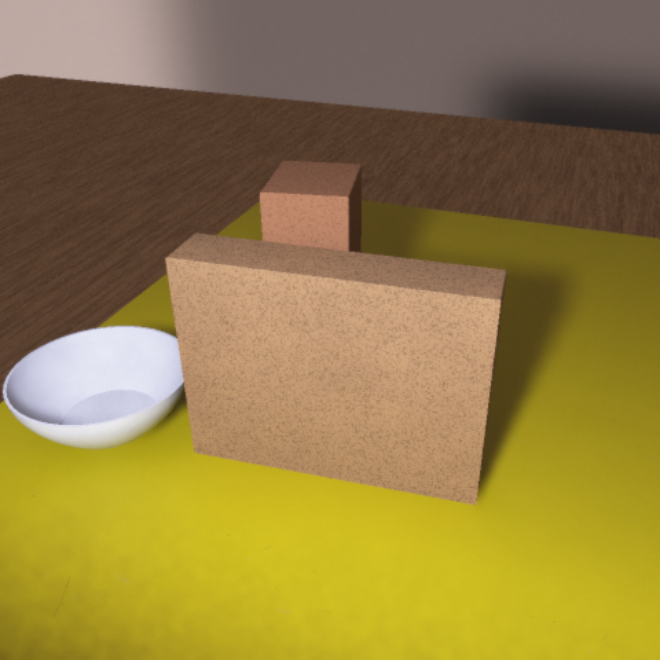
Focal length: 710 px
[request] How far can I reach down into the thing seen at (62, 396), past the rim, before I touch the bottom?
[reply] 0.05 metres
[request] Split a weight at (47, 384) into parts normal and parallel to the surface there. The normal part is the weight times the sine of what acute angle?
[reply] 36 degrees
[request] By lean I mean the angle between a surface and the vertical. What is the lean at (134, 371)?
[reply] 42 degrees
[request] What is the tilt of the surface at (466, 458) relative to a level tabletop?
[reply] 90 degrees
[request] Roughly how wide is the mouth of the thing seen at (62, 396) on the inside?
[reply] 0.15 metres
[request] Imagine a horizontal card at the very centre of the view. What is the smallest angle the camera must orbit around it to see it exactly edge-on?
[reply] 31 degrees
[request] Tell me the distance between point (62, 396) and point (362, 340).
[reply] 0.32 metres
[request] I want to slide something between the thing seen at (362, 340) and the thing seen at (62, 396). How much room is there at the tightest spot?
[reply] 0.02 metres
